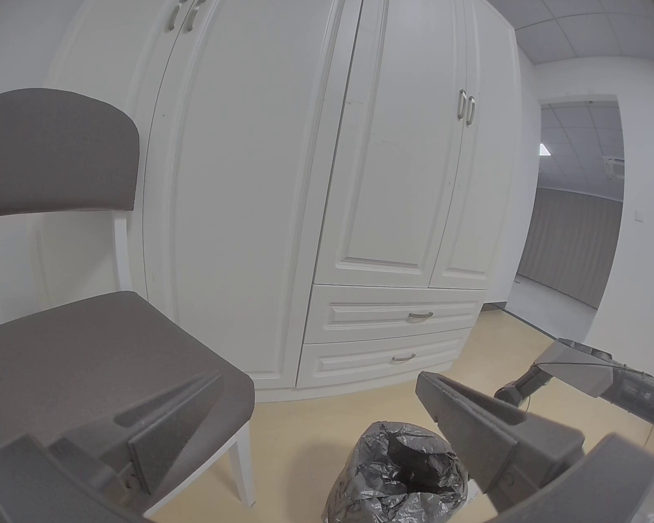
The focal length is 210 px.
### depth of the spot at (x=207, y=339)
480 mm

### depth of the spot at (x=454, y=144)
548 mm

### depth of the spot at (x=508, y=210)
722 mm

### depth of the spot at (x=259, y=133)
391 mm

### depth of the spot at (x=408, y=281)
631 mm

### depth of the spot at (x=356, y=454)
297 mm

